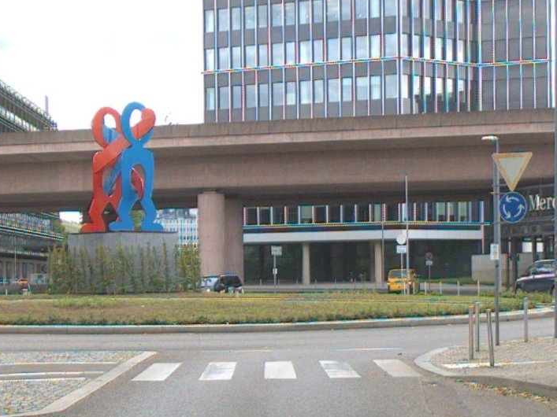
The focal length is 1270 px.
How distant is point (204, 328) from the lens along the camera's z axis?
111 ft

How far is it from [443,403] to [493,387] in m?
1.81

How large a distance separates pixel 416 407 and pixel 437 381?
363 centimetres

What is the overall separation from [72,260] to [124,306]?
11.9 metres

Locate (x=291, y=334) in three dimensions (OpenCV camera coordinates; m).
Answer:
(0.34, 3.13, 32.84)

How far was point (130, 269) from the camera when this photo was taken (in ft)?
162

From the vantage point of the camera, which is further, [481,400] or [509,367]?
[509,367]

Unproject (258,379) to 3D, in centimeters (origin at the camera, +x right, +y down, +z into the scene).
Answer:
(-31, 245, 1894)

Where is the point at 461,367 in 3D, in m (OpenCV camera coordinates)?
(3.03, 2.51, 21.06)

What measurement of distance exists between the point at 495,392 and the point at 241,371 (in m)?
5.36

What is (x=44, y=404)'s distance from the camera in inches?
582

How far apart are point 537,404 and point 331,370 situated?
6399 mm

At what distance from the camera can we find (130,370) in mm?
20785

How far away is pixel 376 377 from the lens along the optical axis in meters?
19.2

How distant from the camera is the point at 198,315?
122ft

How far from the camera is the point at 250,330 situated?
34097mm

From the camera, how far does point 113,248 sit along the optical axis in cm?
4980

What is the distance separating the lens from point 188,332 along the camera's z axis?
33.6 m

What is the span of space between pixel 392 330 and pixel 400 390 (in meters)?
17.1
